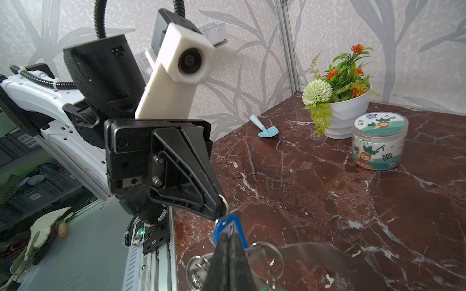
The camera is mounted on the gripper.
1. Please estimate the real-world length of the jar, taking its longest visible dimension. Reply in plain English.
Looks like 11.5cm.
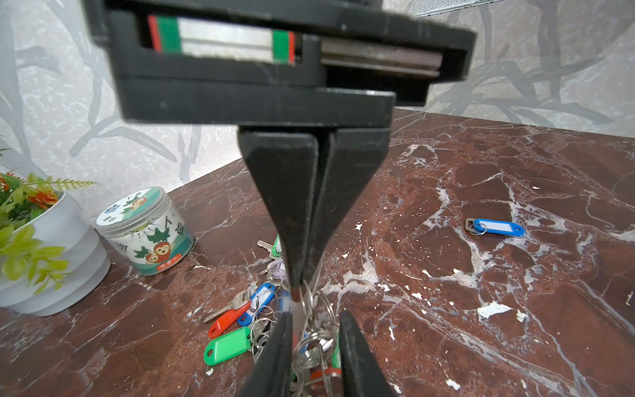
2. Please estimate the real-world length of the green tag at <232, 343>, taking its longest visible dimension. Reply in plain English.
Looks like 4.6cm.
